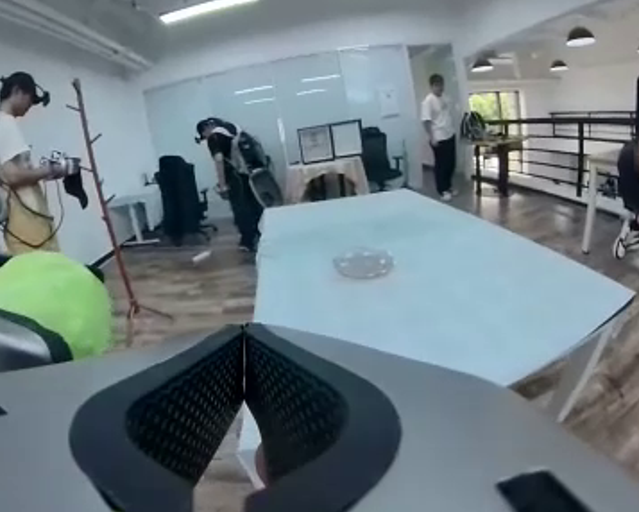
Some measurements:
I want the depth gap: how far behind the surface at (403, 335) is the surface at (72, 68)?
about 1.27 metres

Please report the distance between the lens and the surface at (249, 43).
about 3.07 metres

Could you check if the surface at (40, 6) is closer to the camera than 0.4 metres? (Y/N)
N

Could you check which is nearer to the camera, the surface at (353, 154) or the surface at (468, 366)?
the surface at (468, 366)

